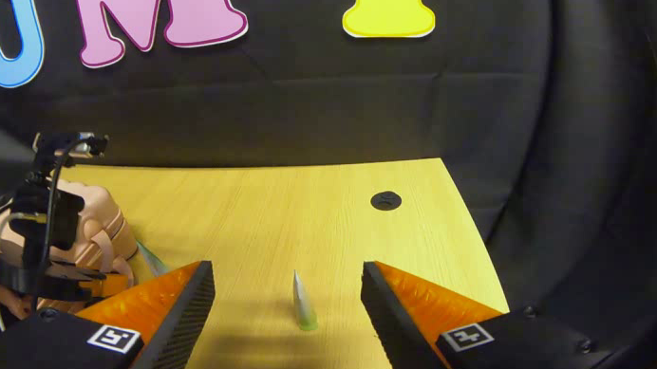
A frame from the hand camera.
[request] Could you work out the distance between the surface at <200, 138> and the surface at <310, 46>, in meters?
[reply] ~0.32 meters
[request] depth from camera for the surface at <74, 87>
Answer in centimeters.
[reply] ~46 centimeters
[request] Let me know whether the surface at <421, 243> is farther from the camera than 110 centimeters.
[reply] nope
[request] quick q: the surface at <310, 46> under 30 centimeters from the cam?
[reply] nope
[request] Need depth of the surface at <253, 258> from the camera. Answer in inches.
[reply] ~18 inches
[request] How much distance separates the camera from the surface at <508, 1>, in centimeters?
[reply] ~41 centimeters
